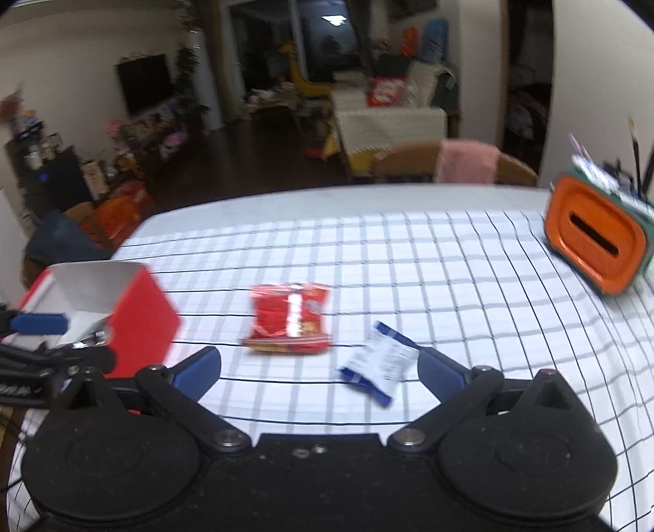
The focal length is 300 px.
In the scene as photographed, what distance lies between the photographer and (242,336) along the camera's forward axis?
362mm

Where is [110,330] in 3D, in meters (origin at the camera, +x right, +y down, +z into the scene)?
(-0.214, 0.051, 0.255)

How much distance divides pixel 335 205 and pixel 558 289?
40.7 cm

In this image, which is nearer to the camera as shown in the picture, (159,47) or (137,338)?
(137,338)

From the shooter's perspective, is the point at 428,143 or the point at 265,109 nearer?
the point at 428,143

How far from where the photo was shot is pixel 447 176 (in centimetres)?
70.5

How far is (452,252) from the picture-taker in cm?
42.1

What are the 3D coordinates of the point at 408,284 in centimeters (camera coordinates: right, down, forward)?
(11.6, 0.6, 38.9)

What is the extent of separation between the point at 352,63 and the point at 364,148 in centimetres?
315.8

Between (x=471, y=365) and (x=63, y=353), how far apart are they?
353mm

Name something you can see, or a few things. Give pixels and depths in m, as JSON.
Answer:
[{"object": "red packet", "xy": [290, 319], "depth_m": 0.331}, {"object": "blue-and-white packet", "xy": [377, 362], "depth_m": 0.293}]

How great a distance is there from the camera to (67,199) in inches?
62.11

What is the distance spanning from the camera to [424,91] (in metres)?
1.639

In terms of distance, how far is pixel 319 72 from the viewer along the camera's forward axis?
390.7 centimetres

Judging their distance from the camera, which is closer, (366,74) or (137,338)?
(137,338)

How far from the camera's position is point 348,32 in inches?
134.79

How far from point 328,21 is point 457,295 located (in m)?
4.842

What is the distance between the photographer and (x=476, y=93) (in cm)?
153.9
